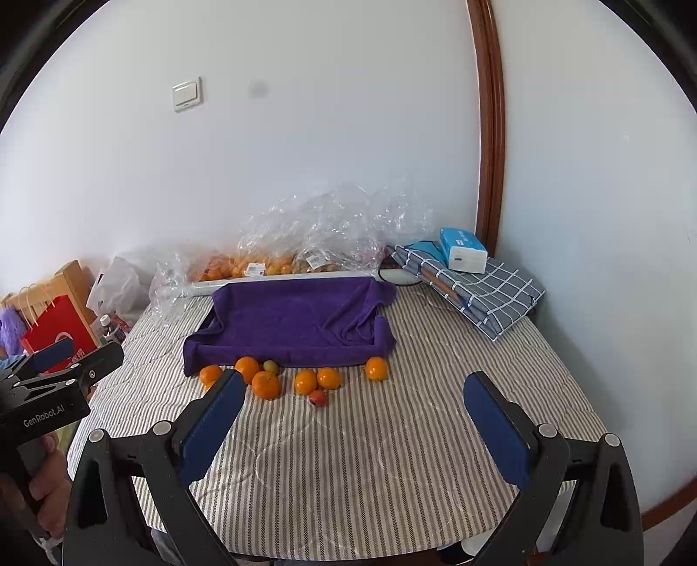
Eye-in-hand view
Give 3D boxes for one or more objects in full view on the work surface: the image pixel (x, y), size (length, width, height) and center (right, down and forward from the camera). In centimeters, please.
1. orange fruit: [265, 385], [3.7, 3.2, 3.3], [-11.5, 14.8, 34.5] cm
2. orange fruit: [306, 381], [3.1, 2.7, 2.4], [-5.9, 14.3, 35.5] cm
3. orange fruit: [327, 378], [3.0, 2.2, 2.6], [-2.8, 13.8, 35.8] cm
4. orange fruit: [248, 366], [2.9, 2.9, 3.7], [-14.9, 13.4, 36.8] cm
5. orange fruit: [376, 368], [3.0, 2.5, 2.6], [4.0, 12.7, 36.8] cm

